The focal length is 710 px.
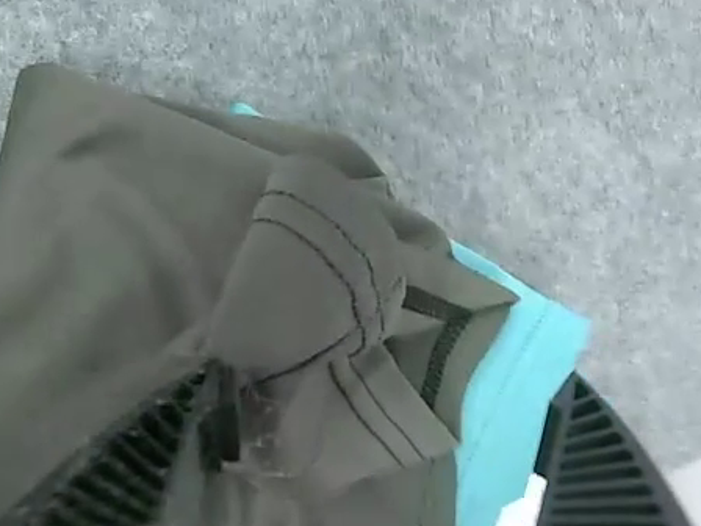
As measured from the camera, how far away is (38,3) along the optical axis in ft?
0.76

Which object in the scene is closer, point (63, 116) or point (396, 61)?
point (63, 116)

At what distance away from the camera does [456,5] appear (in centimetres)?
29.8

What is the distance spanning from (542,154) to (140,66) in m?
0.17

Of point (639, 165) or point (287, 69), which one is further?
point (639, 165)

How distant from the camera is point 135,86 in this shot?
24.4 cm

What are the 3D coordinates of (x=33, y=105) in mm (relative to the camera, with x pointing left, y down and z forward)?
(100, -50, 220)

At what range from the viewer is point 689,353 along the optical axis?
0.35 meters

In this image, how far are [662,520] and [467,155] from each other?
0.23m

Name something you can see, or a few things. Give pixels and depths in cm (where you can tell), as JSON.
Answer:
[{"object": "dark olive shirt", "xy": [157, 281]}, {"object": "teal shirt", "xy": [512, 370], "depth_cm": 26.2}]

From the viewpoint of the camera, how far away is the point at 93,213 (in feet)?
0.69

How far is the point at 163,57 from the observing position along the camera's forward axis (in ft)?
0.81

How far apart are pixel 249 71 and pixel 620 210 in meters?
0.18

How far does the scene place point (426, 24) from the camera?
0.960 feet

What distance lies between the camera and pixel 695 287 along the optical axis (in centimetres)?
35.3

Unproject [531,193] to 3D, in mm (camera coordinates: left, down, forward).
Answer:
(-77, -30, 314)

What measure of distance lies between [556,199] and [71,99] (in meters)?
0.20

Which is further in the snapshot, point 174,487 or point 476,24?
point 476,24
